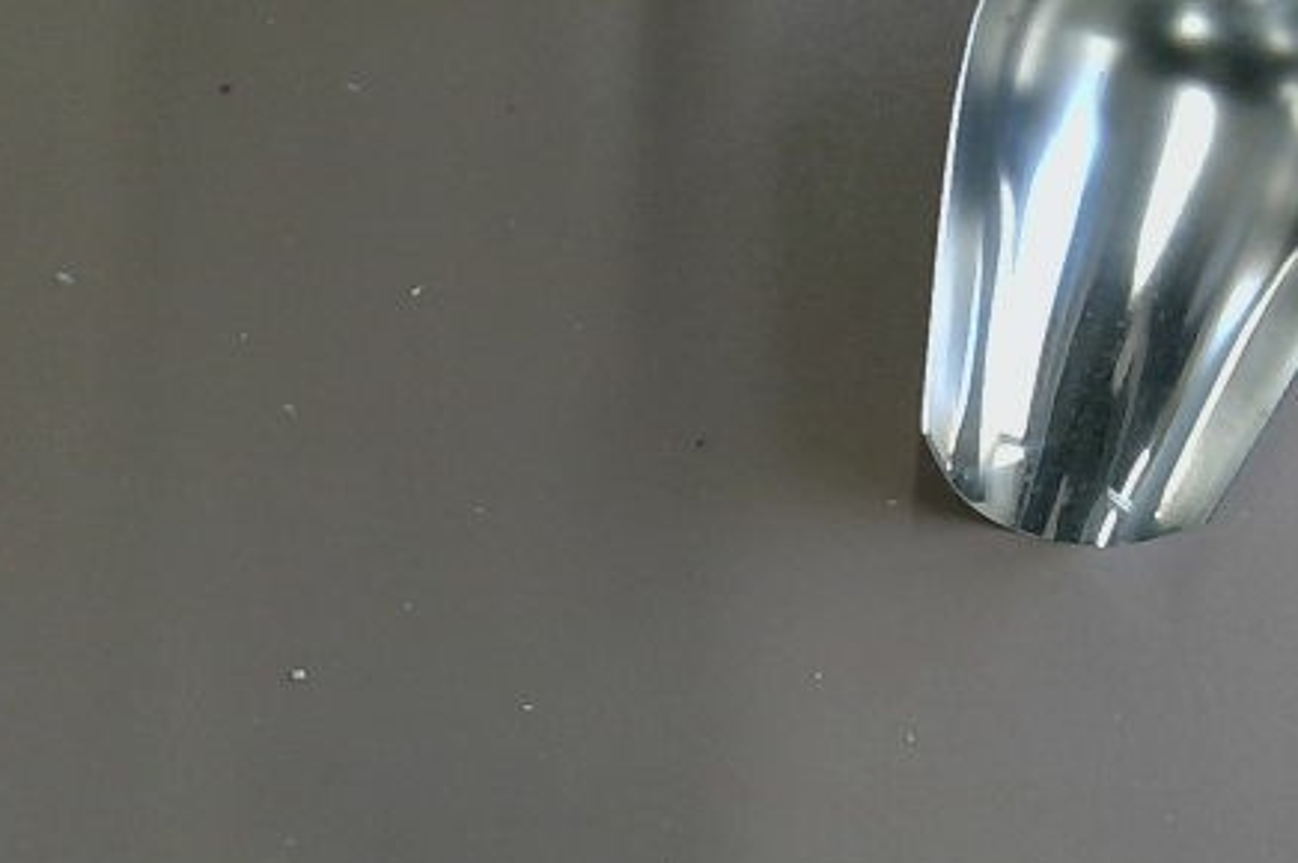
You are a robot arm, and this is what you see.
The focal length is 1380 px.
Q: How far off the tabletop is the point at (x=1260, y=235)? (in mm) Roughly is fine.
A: 27 mm
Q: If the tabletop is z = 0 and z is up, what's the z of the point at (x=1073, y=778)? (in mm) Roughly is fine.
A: 0 mm
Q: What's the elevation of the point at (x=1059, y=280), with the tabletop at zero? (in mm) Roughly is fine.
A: 22 mm
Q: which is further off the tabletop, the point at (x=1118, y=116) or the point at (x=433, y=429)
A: The point at (x=1118, y=116)
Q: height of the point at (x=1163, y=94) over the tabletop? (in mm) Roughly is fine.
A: 22 mm
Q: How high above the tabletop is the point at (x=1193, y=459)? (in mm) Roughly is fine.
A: 23 mm
